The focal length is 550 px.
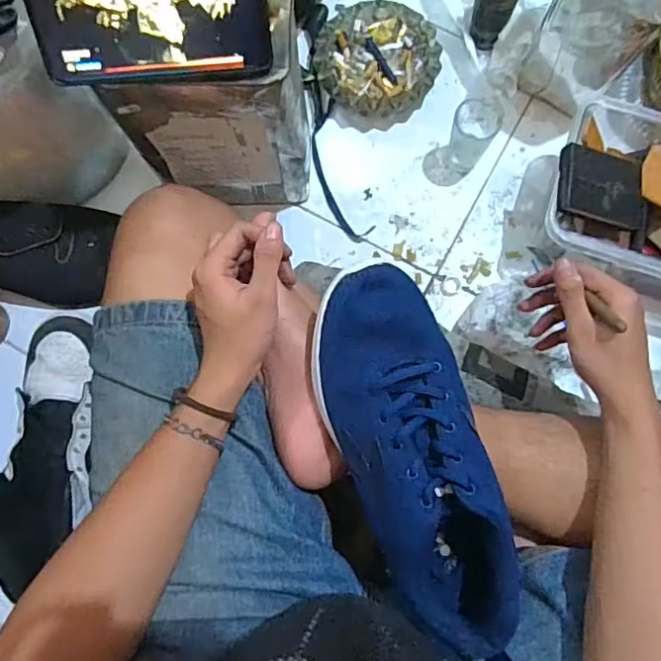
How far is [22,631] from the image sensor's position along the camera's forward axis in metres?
0.358

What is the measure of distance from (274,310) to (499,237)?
0.327 meters

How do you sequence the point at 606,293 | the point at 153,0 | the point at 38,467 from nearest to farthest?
the point at 153,0
the point at 606,293
the point at 38,467

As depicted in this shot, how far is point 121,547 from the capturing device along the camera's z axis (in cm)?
38.4

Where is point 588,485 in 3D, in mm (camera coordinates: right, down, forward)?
(209, 124, 448)

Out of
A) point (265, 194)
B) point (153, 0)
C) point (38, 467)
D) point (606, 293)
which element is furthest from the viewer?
point (265, 194)

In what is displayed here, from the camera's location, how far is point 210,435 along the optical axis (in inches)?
16.57

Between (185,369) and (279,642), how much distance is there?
0.213 metres

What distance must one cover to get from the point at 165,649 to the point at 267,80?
421 mm

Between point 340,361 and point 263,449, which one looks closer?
point 340,361

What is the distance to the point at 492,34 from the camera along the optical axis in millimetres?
631

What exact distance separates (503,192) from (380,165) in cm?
15.0

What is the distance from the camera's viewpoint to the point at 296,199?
637 mm

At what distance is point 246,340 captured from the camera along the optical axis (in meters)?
0.427

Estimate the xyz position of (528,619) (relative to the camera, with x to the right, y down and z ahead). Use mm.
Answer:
(155, 223, 437)

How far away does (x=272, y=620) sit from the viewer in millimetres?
409

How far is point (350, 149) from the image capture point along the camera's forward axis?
0.657 meters

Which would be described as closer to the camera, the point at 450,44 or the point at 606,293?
the point at 606,293

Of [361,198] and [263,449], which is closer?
[263,449]

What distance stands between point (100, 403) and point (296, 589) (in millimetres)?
219

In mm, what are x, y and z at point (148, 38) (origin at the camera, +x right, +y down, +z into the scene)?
(-133, -216, 402)

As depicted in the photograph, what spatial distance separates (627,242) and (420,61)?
0.319m

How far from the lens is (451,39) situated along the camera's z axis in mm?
673
